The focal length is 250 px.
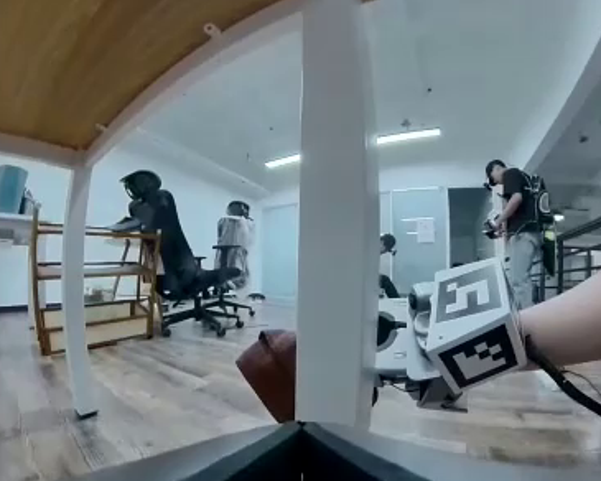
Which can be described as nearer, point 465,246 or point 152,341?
point 152,341

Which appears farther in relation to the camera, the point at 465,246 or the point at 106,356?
the point at 465,246

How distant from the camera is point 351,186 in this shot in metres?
0.177

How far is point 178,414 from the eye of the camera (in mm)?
520

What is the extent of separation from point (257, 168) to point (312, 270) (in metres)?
6.249

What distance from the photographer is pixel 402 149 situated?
5083mm

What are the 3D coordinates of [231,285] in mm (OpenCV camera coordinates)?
(-678, 427, 2348)

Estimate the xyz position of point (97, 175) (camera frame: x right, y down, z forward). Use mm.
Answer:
(-3024, -1142, 3241)

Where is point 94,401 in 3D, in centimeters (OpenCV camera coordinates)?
(-56.6, 39.8, 45.8)

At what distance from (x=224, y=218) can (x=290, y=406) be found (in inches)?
92.27

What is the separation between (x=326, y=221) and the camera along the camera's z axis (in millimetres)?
179

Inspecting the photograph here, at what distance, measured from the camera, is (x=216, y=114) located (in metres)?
4.732

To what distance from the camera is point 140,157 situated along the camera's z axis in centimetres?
395.7

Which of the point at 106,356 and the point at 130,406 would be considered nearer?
the point at 130,406

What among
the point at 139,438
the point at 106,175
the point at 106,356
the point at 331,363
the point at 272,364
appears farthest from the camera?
the point at 106,175

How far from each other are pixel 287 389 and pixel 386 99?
16.939ft

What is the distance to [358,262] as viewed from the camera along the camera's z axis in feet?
0.546

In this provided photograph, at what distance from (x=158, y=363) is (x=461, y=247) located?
17.396 ft

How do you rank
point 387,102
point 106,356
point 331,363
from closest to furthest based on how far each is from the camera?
point 331,363 → point 106,356 → point 387,102

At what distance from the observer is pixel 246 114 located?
481.3 centimetres

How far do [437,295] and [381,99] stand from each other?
16.660 feet

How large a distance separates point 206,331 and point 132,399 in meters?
1.091

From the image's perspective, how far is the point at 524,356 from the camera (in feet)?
0.444
